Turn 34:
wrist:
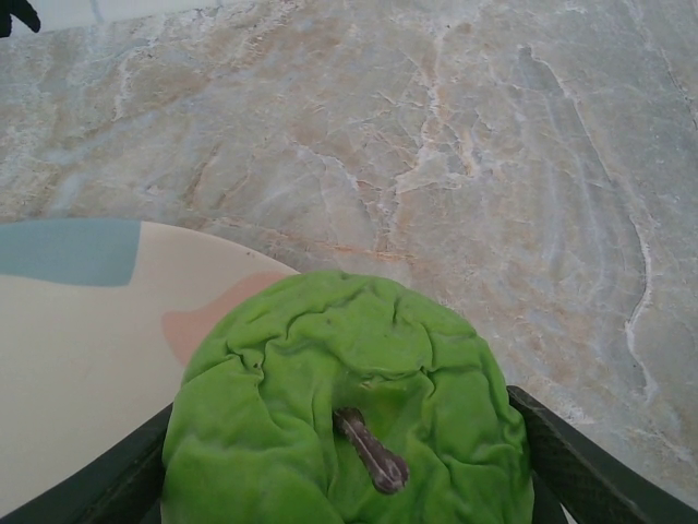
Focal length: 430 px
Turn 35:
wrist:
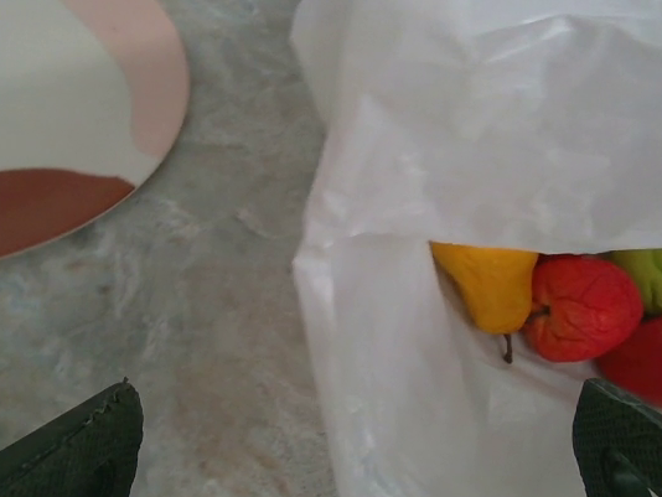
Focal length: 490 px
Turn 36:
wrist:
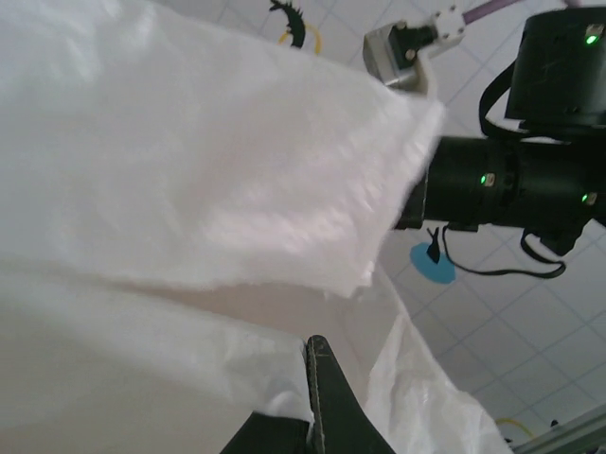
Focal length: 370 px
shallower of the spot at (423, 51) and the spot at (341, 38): the spot at (423, 51)
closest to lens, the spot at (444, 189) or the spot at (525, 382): the spot at (444, 189)
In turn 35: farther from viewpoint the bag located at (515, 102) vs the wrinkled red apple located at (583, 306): the wrinkled red apple
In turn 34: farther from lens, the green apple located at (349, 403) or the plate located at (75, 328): the plate
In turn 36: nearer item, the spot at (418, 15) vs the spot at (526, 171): the spot at (526, 171)
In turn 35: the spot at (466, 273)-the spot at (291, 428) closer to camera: the spot at (291, 428)
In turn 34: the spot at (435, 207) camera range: 16 centimeters
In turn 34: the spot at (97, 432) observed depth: 12 centimeters
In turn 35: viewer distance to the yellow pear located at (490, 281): 25 centimeters
